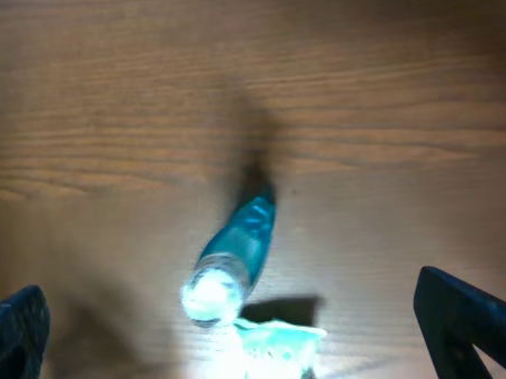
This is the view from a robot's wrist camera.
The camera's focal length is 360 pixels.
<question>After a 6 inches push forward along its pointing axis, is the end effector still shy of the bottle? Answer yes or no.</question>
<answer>no</answer>
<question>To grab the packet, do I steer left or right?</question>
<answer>Going by the photo, right.</answer>
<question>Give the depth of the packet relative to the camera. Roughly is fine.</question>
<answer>The packet sits about 13 inches away.</answer>
